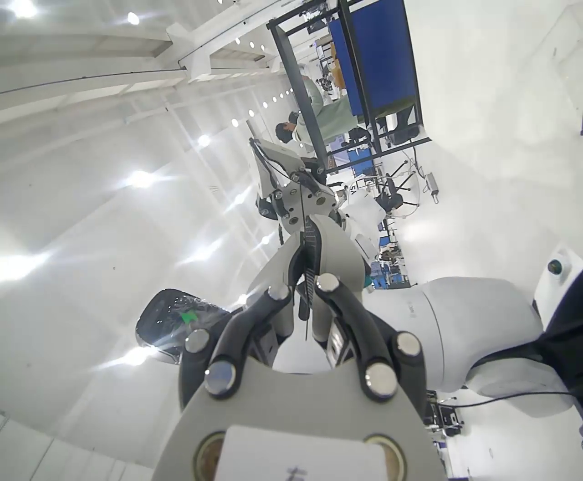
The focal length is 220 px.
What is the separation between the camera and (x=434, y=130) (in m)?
0.564

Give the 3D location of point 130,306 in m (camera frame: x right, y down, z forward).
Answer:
(-2.220, 0.993, 2.672)

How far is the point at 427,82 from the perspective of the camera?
522 mm

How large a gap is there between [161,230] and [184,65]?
126.55 inches

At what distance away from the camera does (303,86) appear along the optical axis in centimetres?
119.7

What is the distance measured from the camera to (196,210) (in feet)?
12.484

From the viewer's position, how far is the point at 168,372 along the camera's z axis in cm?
294.6

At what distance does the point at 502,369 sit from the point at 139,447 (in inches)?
161.21

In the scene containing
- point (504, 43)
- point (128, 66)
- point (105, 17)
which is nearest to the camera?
point (504, 43)

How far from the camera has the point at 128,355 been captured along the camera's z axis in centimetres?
255.0

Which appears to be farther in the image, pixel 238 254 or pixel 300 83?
pixel 238 254

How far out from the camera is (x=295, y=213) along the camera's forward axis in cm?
24.7

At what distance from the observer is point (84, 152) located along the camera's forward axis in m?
2.492

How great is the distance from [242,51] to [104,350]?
652.1cm

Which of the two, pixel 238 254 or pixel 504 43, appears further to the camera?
pixel 238 254

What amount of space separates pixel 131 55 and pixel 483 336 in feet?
17.606

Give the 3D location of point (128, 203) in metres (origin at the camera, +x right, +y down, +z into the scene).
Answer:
(-2.383, -0.360, 2.848)

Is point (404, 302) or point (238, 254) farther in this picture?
point (238, 254)

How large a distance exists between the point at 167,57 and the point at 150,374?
5.346 meters

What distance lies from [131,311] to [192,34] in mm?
4710

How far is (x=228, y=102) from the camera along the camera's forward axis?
5.078 m

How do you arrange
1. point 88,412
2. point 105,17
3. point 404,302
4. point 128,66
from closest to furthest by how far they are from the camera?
point 404,302
point 88,412
point 105,17
point 128,66

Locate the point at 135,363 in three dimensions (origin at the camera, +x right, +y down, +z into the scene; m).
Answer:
(-2.150, 1.727, 2.607)
